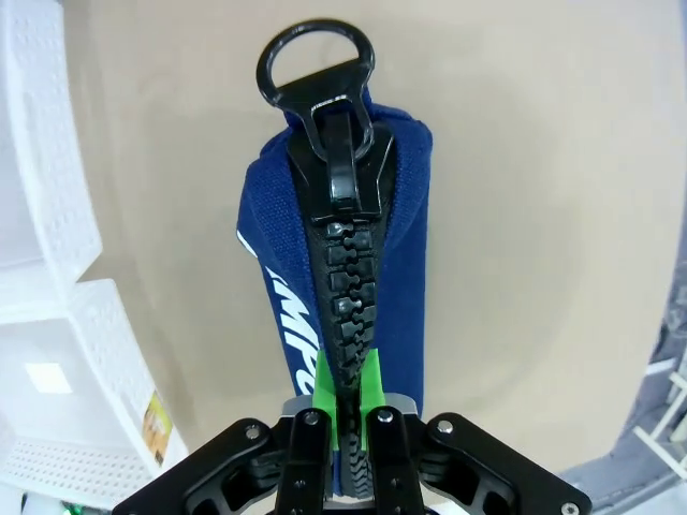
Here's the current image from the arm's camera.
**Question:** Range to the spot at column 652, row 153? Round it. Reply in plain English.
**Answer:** I'd estimate 0.24 m.

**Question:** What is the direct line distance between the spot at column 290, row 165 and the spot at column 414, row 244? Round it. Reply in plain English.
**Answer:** It comes to 0.05 m.

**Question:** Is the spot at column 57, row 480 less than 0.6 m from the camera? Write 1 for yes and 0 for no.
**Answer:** 1

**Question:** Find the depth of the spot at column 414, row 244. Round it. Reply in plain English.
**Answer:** I'd say 0.14 m.

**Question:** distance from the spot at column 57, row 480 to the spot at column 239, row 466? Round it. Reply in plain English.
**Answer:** Straight line: 0.38 m.

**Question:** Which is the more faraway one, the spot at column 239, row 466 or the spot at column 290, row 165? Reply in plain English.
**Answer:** The farther one is the spot at column 290, row 165.

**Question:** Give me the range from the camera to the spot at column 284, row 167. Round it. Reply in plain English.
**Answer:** 0.11 m, roughly.

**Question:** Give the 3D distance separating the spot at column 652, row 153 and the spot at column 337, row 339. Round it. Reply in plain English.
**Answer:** approx 0.31 m

